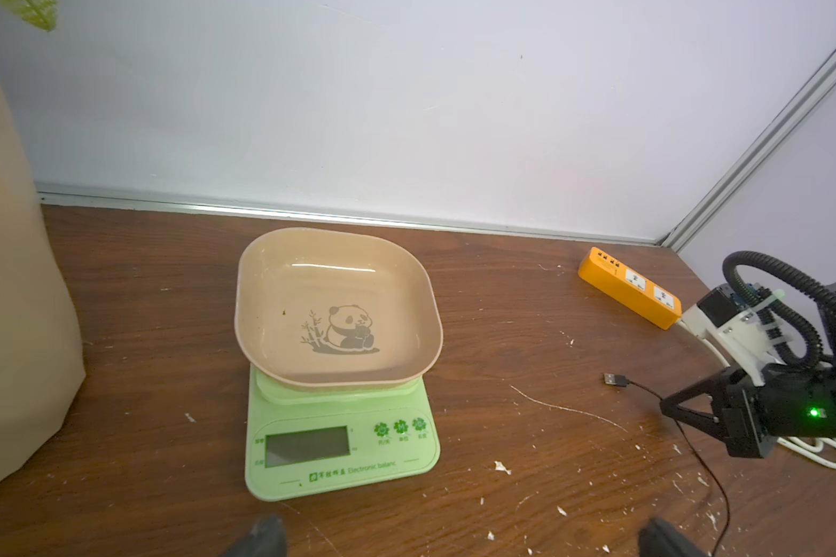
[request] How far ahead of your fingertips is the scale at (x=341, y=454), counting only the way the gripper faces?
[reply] about 12.2 centimeters
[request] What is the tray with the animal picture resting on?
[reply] It is resting on the electronic kitchen scale.
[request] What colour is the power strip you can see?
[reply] The power strip is orange.
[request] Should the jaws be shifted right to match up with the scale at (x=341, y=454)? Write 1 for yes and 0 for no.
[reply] 0
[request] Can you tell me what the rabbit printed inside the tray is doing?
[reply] The animal printed inside the tray is a panda, not a rabbit, and it is sitting next to some bamboo.
